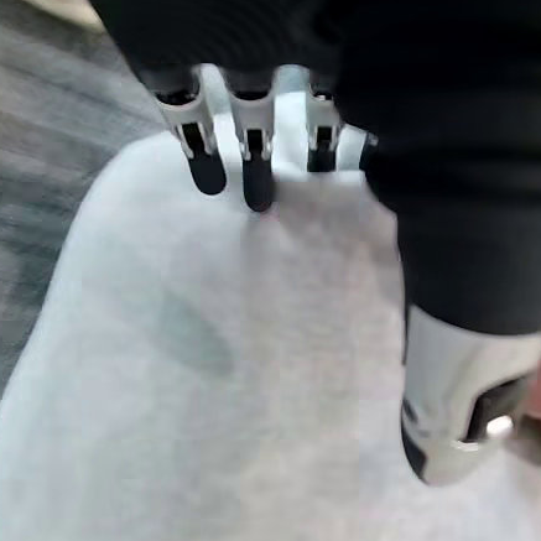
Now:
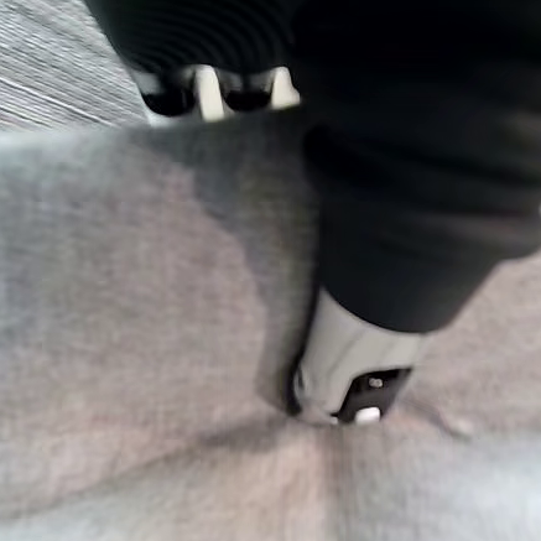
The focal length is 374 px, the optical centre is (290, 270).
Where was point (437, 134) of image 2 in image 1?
on the gripper
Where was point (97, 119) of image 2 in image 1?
hidden
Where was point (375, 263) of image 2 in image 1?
on the gripper
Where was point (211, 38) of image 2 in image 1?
on the gripper
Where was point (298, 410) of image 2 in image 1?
on the gripper
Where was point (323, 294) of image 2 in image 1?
on the gripper
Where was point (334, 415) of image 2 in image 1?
on the gripper
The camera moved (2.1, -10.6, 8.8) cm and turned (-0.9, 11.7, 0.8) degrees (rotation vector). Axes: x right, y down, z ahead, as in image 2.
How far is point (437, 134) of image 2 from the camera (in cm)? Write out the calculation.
Same point in image 1: it moves with the camera, so can't triangulate
Estimated depth ≈ 5.4 cm
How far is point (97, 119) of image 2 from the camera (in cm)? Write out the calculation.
Same point in image 1: hidden, so can't triangulate
Estimated depth ≈ 35.2 cm
